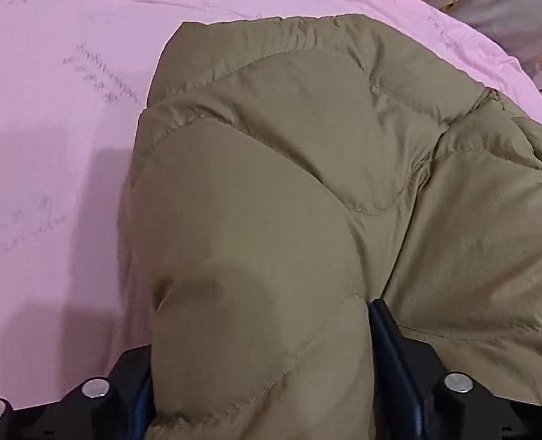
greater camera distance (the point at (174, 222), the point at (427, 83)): The point at (427, 83)
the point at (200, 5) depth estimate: 0.373 m
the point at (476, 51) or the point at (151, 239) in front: The point at (151, 239)
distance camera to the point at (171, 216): 0.103 m
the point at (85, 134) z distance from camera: 0.229 m
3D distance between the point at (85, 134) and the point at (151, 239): 0.169 m
